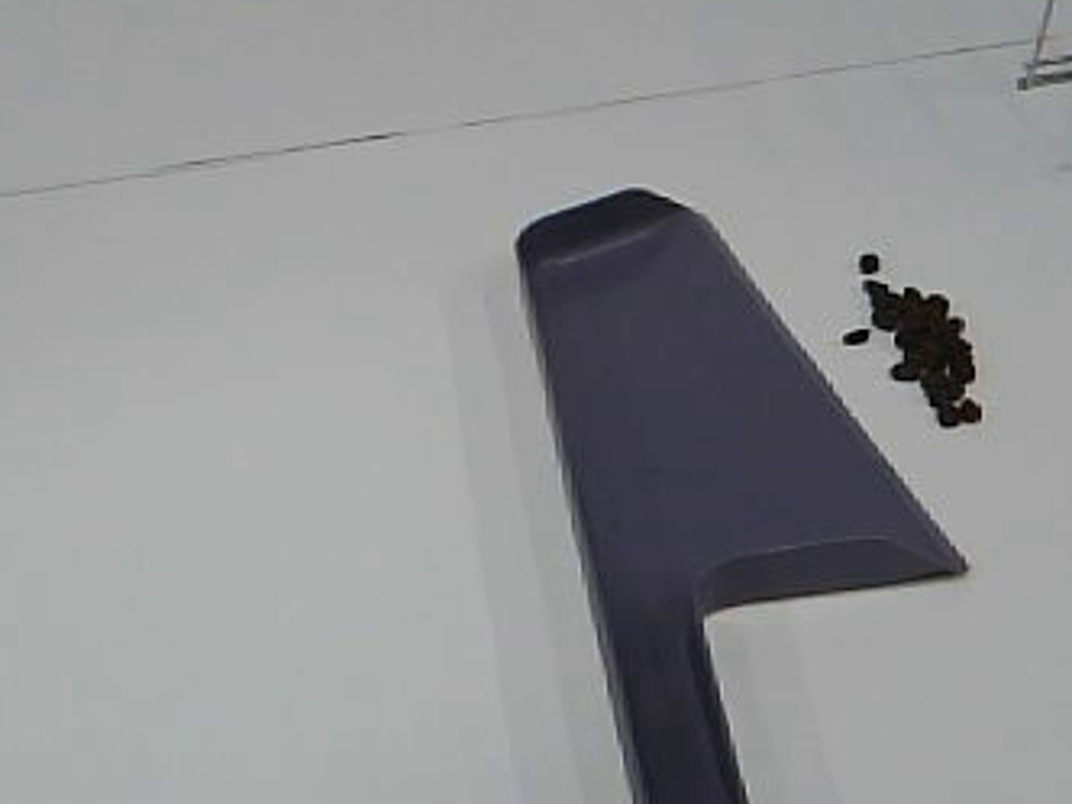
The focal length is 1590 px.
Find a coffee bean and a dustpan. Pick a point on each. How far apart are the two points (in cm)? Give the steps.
Coffee bean: pixel (918, 347), depth ≈ 51.9 cm
Dustpan: pixel (692, 473), depth ≈ 49.0 cm
Offset in the image plane ≈ 8.9 cm
Depth offset = 51.9 - 49.0 = 2.9 cm
Total distance = sqrt(offset in the image plane^2 + depth offset^2) = sqrt(8.9^2 + 2.9^2) = 9.4 cm
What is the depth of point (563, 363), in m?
0.527
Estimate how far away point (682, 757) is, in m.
0.422
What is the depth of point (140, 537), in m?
0.495
